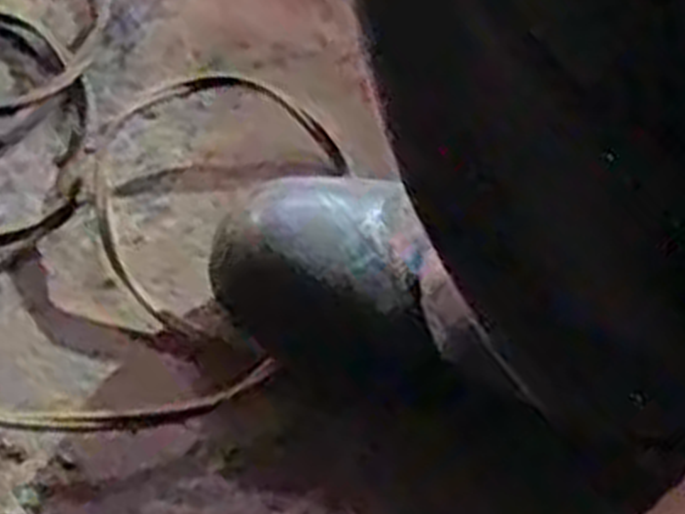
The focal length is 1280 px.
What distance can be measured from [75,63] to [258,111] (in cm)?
10.4

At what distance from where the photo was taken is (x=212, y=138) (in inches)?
26.22

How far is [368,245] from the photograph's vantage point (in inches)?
22.63

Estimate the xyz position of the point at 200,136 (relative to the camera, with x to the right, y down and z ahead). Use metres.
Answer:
(-0.074, -0.063, 0.666)

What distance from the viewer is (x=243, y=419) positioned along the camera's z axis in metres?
0.579

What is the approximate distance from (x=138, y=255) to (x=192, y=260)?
2.7cm

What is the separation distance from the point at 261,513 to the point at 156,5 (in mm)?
306

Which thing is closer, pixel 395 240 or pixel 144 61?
pixel 395 240

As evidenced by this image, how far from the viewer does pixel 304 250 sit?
572mm

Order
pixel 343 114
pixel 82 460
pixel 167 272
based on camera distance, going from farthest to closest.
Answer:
pixel 343 114, pixel 167 272, pixel 82 460

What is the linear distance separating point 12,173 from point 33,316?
3.25 inches

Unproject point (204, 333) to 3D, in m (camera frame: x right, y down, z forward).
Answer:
(-0.065, 0.036, 0.602)

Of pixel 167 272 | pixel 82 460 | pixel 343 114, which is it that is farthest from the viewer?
pixel 343 114

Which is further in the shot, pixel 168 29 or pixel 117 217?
pixel 168 29

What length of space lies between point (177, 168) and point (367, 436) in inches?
6.88

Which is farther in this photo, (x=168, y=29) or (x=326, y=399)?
(x=168, y=29)

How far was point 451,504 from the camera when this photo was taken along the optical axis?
0.580 meters

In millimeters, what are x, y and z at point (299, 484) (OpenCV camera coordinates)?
(-20, 102, 577)

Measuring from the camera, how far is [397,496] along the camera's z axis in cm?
57.8

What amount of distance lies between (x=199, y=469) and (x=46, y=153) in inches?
7.42

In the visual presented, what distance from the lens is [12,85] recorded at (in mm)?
669

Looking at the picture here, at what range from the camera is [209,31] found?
0.710 metres

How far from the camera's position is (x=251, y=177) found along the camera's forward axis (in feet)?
2.141
